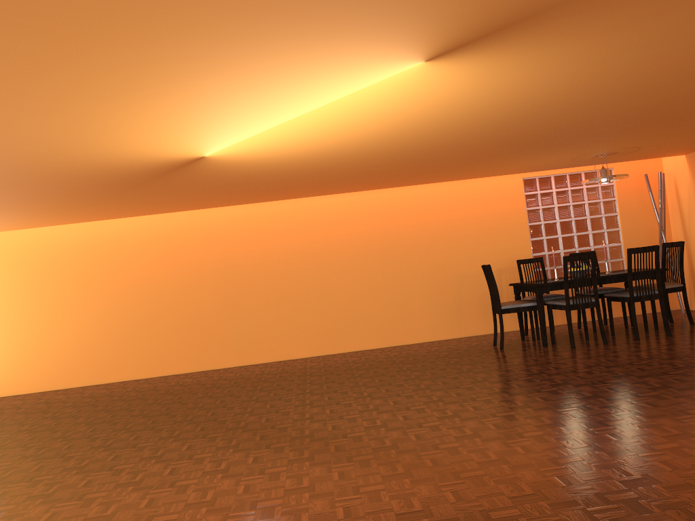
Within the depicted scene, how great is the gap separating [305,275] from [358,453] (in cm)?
385

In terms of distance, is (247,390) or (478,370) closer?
(478,370)

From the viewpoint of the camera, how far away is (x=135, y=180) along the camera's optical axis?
4.24 m

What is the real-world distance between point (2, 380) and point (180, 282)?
84.9 inches

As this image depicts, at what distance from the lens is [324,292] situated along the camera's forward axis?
6.71 metres

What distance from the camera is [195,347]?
6.60 m

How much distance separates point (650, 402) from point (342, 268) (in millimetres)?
3931

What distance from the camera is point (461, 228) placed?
682 cm

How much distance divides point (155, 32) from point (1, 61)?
537 mm

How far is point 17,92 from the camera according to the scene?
7.44 feet

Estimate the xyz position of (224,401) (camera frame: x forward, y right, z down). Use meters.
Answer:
(4.72, -0.96, 1.10)

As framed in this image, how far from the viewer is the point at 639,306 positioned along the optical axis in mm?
6921

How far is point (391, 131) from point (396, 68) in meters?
1.19

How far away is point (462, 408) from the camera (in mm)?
3590

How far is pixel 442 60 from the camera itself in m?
2.48

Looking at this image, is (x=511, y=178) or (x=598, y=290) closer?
(x=598, y=290)

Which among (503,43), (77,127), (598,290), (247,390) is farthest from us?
(598,290)

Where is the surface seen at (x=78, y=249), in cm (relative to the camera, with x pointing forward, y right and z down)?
(655, -293, -11)

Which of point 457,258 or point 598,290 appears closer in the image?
point 598,290

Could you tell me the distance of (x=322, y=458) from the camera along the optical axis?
2.95 metres

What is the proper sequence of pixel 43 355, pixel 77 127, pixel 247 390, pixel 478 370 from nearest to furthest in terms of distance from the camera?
pixel 77 127 → pixel 478 370 → pixel 247 390 → pixel 43 355

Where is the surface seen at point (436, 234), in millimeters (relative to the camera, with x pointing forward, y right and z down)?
(6795, 1000, -295)

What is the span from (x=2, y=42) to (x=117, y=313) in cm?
510
